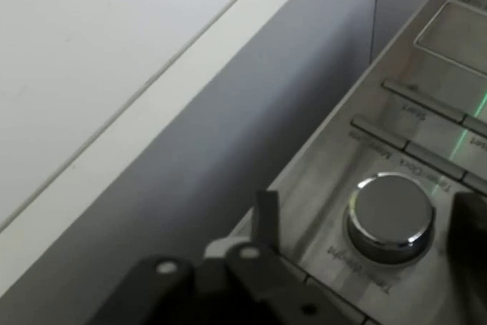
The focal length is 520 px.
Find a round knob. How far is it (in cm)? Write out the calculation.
Pixel: (391, 210)
Edge pixels: (385, 263), (395, 173)
Apparent size = sqrt((395 - 385)^2 + (263 - 173)^2) = 91 px
Actual size: about 3.0 cm
Depth = focal length * actual size / apparent size = 520 * 3.0 / 91 = 17.1 cm
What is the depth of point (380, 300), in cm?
16.7
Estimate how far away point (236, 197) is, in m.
0.27
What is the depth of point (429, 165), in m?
0.19
